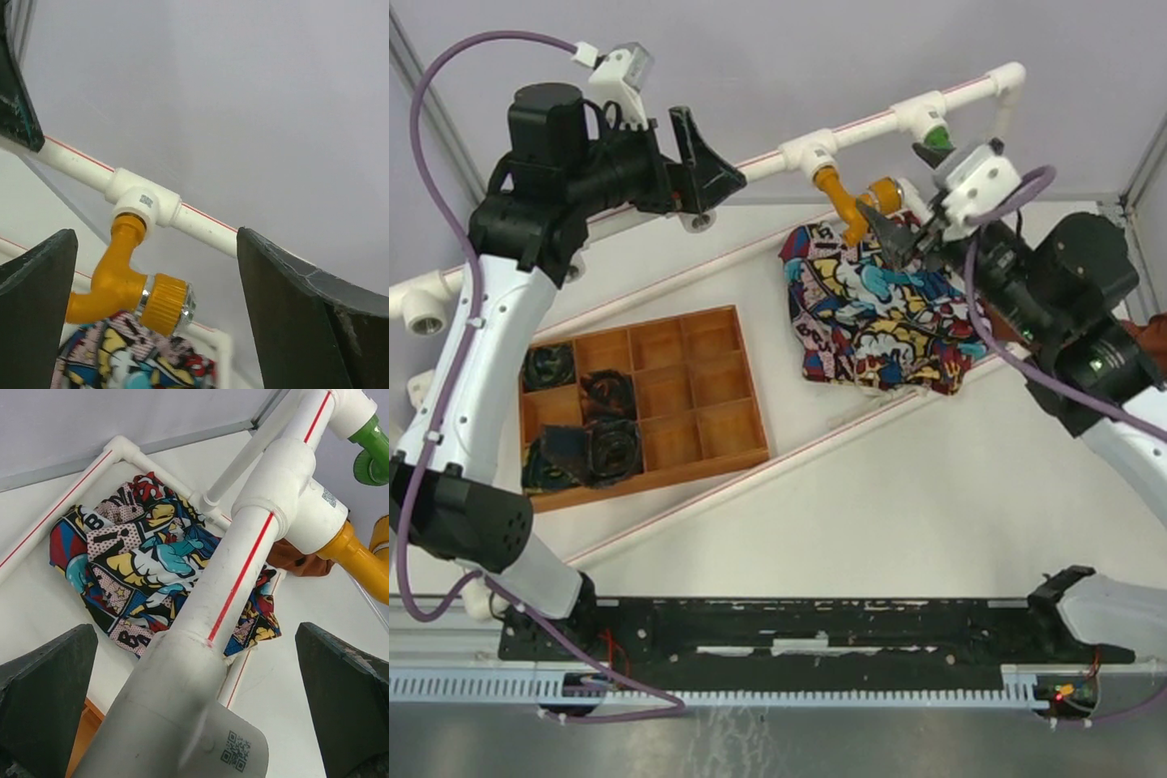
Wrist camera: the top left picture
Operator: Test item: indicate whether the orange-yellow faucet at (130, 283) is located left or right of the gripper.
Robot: left
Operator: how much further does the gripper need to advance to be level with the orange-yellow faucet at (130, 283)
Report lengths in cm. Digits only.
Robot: 2.0
